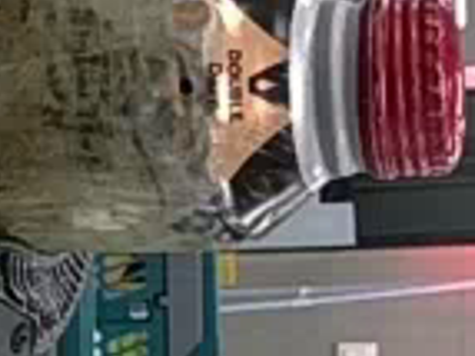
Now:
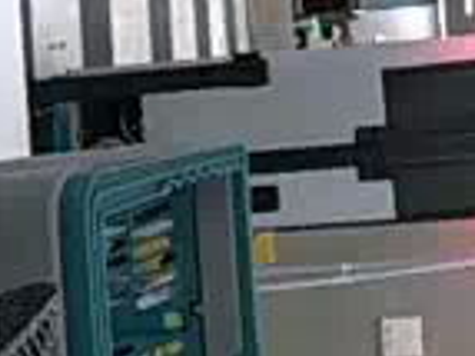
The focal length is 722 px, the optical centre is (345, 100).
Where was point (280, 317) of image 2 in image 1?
[239, 341]
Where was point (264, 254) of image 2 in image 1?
[225, 274]
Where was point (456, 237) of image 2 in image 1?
[415, 265]
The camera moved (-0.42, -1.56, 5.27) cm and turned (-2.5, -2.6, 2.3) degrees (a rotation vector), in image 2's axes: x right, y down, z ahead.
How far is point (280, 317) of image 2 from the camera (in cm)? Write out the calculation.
Match in image 1: (239, 341)
Lens distortion: small
With the camera's turn undone = (239, 341) rotated by (2.5, 2.6, -2.3) degrees = (282, 309)
Shift in y = 309 - 317 = -8 px, too small to triangulate
Estimated depth ≈ 226.7 cm
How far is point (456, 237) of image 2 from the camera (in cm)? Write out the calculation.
Match in image 1: (415, 265)
Lens distortion: small
With the camera's turn undone = (415, 265) rotated by (2.5, 2.6, -2.3) degrees = (453, 229)
Shift in y = 229 - 237 = -8 px, too small to triangulate
Estimated depth ≈ 223.8 cm
